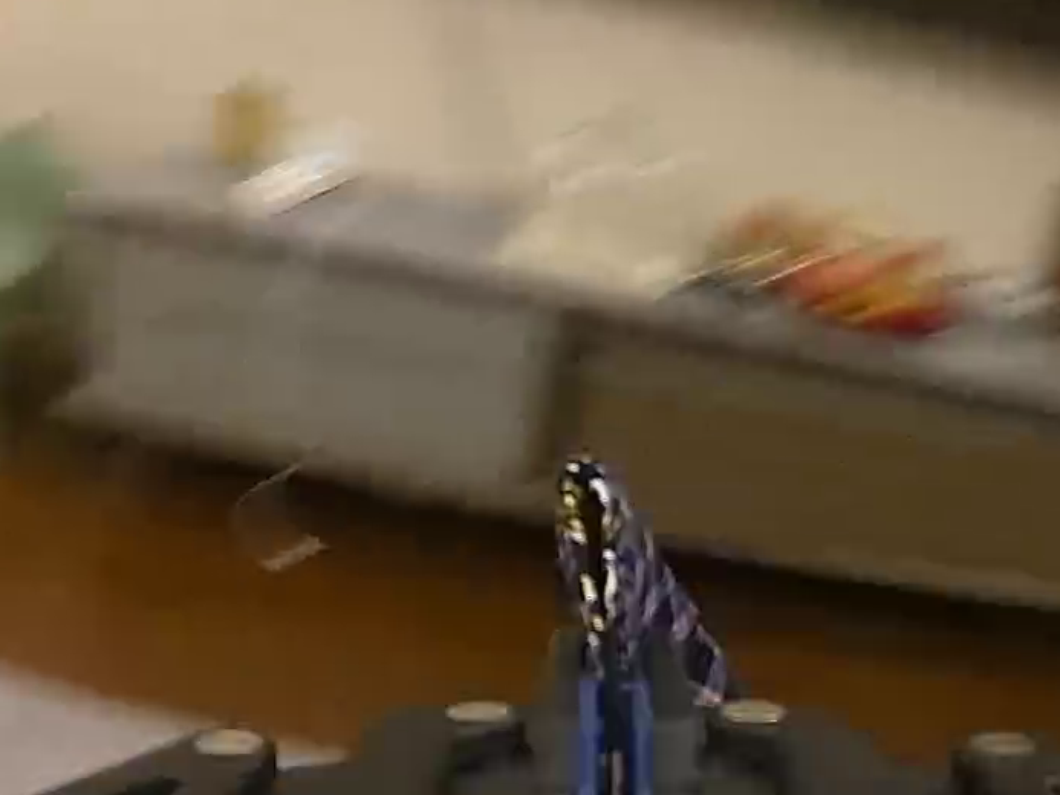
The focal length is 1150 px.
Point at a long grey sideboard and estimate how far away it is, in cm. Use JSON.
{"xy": [354, 335], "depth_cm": 139.5}
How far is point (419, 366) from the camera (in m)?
1.407
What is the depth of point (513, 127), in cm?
161.8
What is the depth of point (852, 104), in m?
1.592
